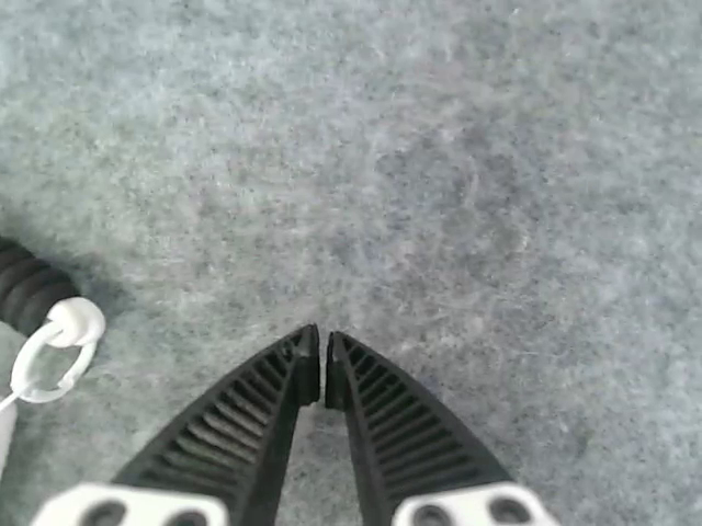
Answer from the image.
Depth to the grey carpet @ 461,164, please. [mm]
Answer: ~146 mm
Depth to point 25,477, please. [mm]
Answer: ~128 mm
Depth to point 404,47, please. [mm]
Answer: ~150 mm
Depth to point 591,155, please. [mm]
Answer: ~149 mm
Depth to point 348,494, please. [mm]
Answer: ~131 mm
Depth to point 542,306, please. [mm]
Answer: ~142 mm
